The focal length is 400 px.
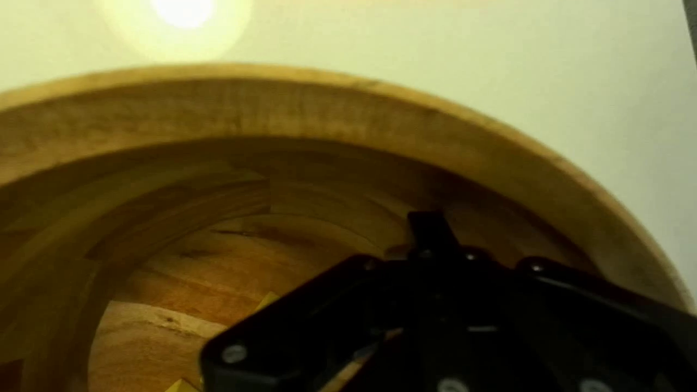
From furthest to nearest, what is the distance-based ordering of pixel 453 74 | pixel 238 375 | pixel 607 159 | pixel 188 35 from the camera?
1. pixel 607 159
2. pixel 453 74
3. pixel 188 35
4. pixel 238 375

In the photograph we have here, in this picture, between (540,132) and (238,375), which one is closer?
(238,375)

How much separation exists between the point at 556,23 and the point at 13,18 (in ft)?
0.96

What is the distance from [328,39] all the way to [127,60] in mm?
105

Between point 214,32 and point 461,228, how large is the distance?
16.1 centimetres

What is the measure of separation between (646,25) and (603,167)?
9.1 cm

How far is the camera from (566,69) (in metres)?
0.25

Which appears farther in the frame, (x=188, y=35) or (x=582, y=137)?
(x=582, y=137)

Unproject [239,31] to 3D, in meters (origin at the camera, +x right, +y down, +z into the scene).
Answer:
(-0.059, -0.088, 0.212)

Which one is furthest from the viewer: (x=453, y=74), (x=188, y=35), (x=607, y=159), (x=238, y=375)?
(x=607, y=159)

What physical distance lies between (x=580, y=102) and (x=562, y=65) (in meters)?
0.03

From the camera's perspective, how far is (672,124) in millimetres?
267

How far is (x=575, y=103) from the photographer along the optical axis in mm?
253

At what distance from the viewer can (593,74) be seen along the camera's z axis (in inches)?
9.90

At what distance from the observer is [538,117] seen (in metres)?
0.25

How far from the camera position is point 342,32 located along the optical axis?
8.73 inches

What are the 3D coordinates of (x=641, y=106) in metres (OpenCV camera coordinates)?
(0.190, -0.060, 0.261)

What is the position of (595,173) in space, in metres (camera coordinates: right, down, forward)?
(0.162, -0.016, 0.264)

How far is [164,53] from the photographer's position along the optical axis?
208 millimetres

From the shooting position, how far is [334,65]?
0.23 meters

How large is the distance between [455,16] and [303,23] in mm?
88

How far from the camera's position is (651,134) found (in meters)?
0.27

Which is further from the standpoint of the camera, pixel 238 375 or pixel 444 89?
pixel 444 89
